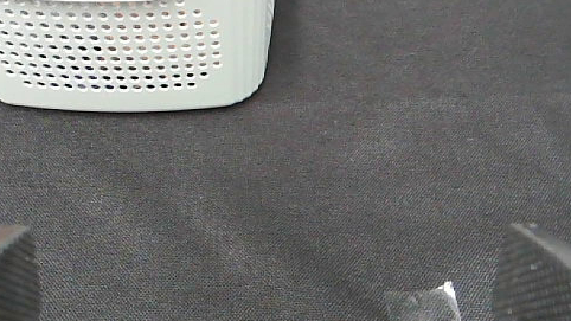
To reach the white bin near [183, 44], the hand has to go left.
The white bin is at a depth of 41.0 cm.
